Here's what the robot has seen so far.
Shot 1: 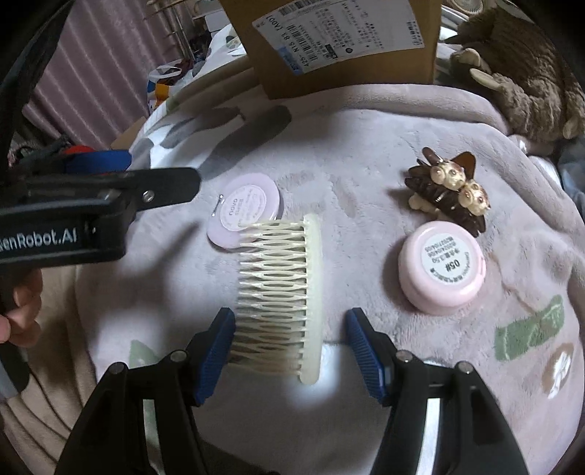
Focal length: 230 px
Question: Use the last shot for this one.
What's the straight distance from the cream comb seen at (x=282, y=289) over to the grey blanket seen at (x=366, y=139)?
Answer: 0.126 m

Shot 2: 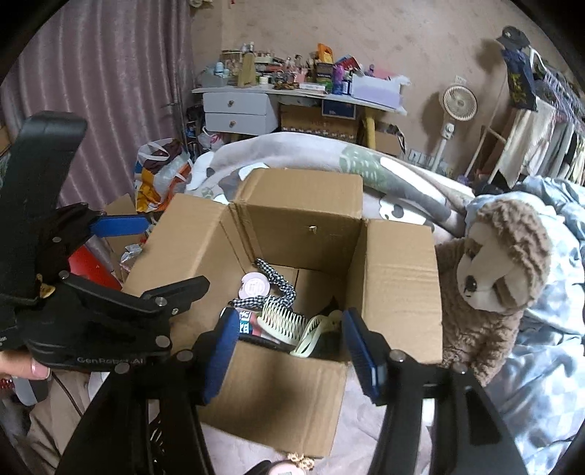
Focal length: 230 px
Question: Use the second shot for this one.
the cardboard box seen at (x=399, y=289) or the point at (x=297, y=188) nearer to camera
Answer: the cardboard box seen at (x=399, y=289)

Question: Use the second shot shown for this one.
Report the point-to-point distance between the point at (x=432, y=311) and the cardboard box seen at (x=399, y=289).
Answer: 0.043 m

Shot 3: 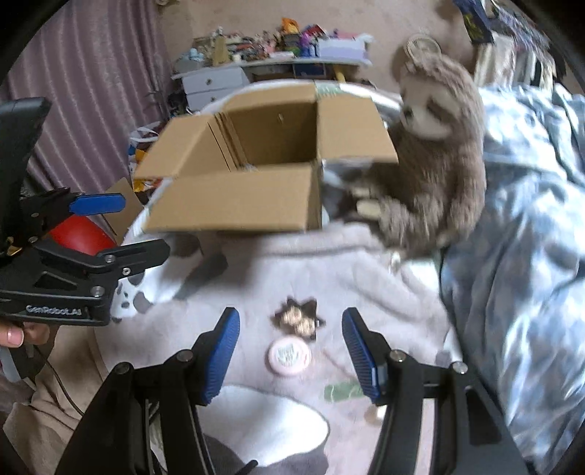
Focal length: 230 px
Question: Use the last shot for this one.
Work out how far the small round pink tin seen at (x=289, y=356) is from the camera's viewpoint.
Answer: 0.250 m

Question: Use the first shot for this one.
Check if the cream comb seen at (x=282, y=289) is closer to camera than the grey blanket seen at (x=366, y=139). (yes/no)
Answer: yes

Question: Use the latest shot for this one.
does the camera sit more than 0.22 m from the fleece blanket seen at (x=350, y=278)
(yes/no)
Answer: yes

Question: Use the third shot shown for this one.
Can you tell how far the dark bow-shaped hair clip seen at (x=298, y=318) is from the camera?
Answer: 0.278 m

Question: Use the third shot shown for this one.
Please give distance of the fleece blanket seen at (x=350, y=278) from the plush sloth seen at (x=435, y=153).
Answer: 0.206 m

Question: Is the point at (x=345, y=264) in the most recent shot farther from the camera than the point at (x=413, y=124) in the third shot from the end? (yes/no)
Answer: yes

